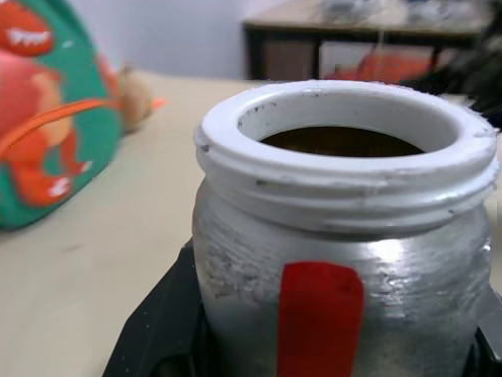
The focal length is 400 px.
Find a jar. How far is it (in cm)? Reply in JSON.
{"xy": [343, 266], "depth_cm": 5.3}
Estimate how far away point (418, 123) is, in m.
0.067
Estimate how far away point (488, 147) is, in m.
0.057
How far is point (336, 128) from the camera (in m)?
0.073
